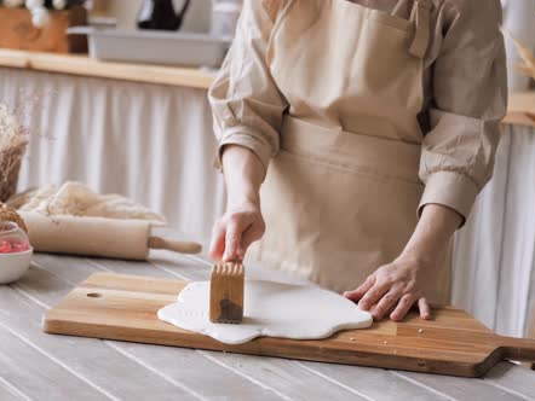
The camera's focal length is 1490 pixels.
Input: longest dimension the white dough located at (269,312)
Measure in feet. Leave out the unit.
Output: 0.9
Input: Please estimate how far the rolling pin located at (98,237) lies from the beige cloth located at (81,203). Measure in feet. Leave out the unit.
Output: 0.4
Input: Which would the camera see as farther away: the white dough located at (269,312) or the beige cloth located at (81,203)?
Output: beige cloth
